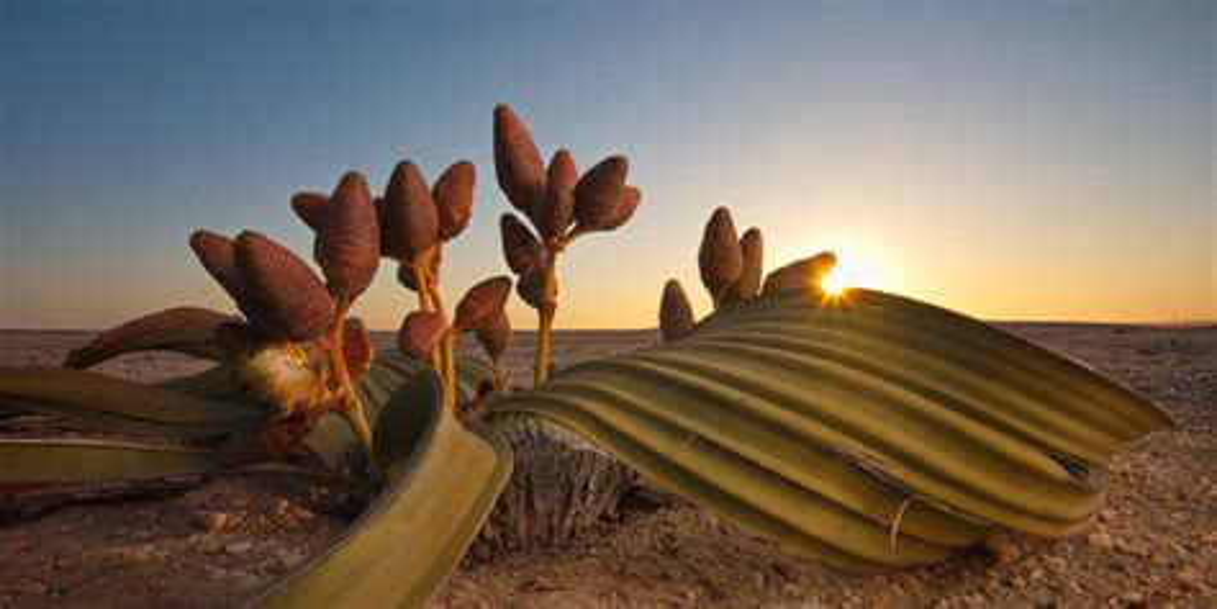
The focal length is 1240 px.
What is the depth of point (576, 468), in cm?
75.7
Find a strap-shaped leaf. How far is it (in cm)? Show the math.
Pixel: (856, 425)
Opposite edges: (496, 404), (1164, 425)
Size in pixels = √((1164 - 496)² + (425 - 404)²) = 668 px
Real size ≈ 34.7 cm
Distance from the camera = focal length × real size / size in pixels = 1240 × 34.7 / 668 = 64.4 cm
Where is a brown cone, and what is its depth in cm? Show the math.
Pixel: (347, 237)
Opposite edges: (345, 299), (350, 173)
Size in pixels = √((350 - 345)² + (299 - 173)²) = 126 px
Real size ≈ 6.1 cm
Distance from the camera = focal length × real size / size in pixels = 1240 × 6.1 / 126 = 60.0 cm
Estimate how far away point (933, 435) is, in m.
0.640
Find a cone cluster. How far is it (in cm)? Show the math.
Pixel: (735, 273)
Opposite edges: (661, 299), (830, 253)
Size in pixels = √((830 - 661)² + (299 - 253)²) = 175 px
Real size ≈ 12.5 cm
Distance from the camera = focal length × real size / size in pixels = 1240 × 12.5 / 175 = 88.6 cm
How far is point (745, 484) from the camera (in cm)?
60.6
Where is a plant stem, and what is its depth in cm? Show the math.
Pixel: (347, 384)
Opposite edges: (340, 299), (373, 468)
Size in pixels = √((373 - 340)² + (468 - 299)²) = 172 px
Real size ≈ 9.0 cm
Distance from the camera = focal length × real size / size in pixels = 1240 × 9.0 / 172 = 64.9 cm
